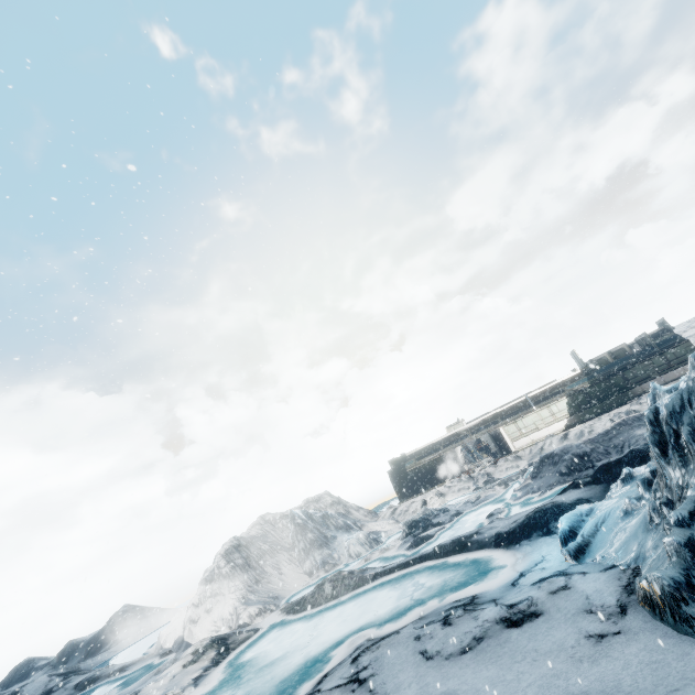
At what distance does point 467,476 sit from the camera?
34996 millimetres

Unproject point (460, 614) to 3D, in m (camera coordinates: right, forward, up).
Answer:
(3.14, 9.74, -7.40)

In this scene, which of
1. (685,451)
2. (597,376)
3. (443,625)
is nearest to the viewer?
(685,451)

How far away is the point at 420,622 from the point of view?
424 inches

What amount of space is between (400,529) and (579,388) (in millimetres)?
22717

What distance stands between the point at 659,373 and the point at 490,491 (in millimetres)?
20811

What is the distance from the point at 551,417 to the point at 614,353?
30.4ft

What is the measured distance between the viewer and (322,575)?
1029 inches

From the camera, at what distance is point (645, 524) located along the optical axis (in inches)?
343

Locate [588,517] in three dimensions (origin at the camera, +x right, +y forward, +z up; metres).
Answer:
(7.90, 11.51, -5.58)

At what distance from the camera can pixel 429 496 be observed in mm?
35252

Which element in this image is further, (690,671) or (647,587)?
(647,587)

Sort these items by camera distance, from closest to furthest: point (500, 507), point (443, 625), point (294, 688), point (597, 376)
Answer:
point (443, 625), point (294, 688), point (500, 507), point (597, 376)

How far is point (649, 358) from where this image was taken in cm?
3303

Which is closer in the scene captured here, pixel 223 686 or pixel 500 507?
pixel 223 686

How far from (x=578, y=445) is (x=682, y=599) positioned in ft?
57.7

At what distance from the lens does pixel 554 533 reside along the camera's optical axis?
12846mm

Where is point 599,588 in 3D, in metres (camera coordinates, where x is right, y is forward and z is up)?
(5.73, 7.98, -5.49)

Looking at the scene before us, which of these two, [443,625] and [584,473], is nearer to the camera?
[443,625]

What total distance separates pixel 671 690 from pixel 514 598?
14.7 ft

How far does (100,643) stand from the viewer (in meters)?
43.2

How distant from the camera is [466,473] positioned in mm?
37899

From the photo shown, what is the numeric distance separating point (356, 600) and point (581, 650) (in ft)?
43.9
